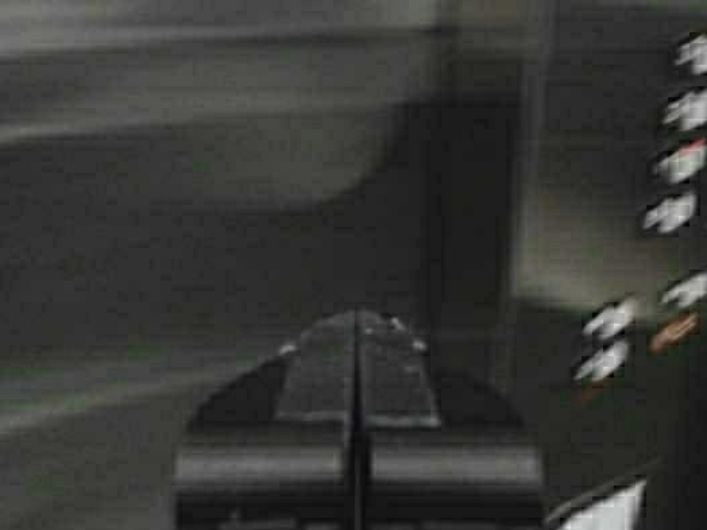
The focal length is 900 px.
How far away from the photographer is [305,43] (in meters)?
0.514

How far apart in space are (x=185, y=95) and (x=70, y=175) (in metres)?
0.075

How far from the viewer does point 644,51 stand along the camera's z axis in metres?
0.542

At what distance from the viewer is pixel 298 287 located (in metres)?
0.582

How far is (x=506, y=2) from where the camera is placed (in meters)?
0.499

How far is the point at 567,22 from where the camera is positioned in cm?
49.8

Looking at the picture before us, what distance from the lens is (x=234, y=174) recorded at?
1.732 ft

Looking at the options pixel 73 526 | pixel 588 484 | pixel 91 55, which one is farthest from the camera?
pixel 588 484

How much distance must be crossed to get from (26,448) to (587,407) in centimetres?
40.7

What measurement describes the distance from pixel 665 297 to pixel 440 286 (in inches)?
7.21

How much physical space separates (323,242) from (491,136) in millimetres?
125

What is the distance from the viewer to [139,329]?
54.4 cm

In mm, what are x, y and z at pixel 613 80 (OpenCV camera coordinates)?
(155, -110, 538)

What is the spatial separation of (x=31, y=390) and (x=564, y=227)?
34.3cm

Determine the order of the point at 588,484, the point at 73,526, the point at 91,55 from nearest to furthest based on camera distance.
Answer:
the point at 91,55
the point at 73,526
the point at 588,484

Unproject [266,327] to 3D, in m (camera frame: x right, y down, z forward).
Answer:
(-0.057, 0.041, 0.583)

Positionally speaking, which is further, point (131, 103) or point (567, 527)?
point (567, 527)

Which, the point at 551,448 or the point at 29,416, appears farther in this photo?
the point at 551,448

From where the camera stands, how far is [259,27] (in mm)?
498

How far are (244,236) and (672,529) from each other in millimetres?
585

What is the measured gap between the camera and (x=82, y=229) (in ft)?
1.638

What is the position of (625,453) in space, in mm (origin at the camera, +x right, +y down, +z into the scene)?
(233, 162, 757)

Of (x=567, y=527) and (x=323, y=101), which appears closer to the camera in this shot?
(x=323, y=101)
